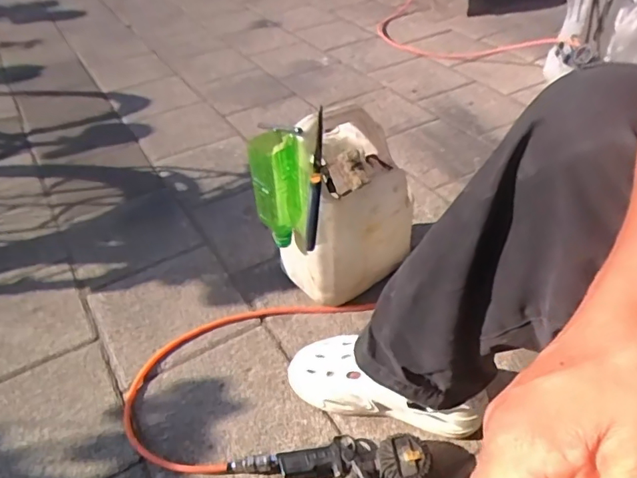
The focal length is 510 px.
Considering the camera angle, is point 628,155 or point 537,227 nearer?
point 628,155

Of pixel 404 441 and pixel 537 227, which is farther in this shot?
pixel 404 441

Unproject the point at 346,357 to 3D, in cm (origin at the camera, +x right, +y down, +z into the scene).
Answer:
(3.8, 16.3, 69.9)

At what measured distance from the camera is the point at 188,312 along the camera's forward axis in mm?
904

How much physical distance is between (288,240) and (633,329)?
0.623m

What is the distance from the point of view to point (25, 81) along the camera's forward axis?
2.495m

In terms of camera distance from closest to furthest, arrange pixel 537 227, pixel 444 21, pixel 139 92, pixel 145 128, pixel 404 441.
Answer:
pixel 537 227, pixel 404 441, pixel 145 128, pixel 139 92, pixel 444 21

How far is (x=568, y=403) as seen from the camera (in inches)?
7.26

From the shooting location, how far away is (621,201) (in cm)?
34.4

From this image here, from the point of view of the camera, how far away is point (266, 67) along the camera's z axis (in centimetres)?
197.6

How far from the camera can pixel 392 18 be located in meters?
2.431

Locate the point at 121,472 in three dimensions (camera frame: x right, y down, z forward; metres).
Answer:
(-0.267, 0.317, 0.690)

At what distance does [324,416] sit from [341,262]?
0.234 m

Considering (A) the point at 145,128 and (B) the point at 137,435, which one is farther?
(A) the point at 145,128

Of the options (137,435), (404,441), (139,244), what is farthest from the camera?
(139,244)

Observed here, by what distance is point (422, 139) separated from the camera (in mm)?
1307

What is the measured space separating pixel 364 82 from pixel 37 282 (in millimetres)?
1132

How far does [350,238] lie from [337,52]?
1.339 meters

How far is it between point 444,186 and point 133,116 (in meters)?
1.101

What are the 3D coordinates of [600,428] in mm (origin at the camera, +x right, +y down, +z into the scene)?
(97, 65, 175)

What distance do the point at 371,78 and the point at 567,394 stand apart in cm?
162.3

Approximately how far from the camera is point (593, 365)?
0.188 meters

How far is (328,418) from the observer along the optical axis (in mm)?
708
